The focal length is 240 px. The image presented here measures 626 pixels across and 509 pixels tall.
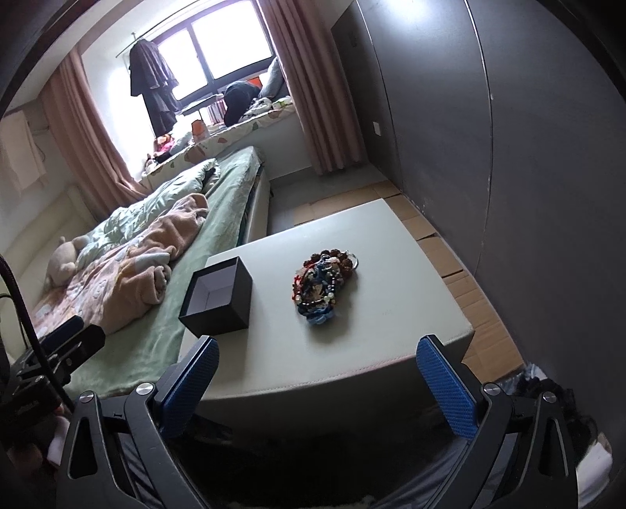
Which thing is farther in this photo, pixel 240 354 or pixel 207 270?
pixel 207 270

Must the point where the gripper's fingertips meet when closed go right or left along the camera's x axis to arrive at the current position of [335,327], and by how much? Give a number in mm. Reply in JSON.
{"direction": "right", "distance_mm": 24}

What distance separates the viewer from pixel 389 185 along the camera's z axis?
1.45 meters

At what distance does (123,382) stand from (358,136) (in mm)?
1961

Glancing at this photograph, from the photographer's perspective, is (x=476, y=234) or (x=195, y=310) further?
(x=476, y=234)

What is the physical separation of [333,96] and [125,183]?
1898 mm

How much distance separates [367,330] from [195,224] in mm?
633

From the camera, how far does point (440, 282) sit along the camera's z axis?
0.30 m

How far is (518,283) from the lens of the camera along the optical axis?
504 millimetres

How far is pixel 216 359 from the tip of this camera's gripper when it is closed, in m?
0.06

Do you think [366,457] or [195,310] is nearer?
[195,310]

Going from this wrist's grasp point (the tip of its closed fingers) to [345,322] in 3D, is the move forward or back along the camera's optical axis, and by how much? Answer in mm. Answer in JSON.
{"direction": "forward", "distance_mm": 185}

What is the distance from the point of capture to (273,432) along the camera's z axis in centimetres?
43.0

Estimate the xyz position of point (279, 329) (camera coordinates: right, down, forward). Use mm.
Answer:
(-54, 86, 341)

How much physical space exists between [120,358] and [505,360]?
40.47 inches

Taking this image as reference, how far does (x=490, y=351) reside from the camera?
1.858ft

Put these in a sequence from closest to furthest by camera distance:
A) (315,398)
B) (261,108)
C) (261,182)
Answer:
(315,398)
(261,182)
(261,108)

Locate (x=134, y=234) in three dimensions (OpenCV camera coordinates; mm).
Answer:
(-863, -167, 896)

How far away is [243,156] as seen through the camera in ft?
4.51

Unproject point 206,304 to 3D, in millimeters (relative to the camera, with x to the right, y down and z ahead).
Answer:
(-211, 67, 425)

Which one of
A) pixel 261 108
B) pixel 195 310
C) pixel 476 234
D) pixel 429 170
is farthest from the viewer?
pixel 261 108

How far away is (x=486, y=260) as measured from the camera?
662 mm

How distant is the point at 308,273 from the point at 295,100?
154.5 cm

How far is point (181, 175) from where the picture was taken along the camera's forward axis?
3.450ft

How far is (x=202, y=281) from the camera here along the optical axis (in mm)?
432

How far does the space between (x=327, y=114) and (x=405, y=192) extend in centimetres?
80.0

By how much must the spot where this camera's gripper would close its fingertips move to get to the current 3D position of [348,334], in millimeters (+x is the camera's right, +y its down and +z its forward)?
(40, 46, 169)
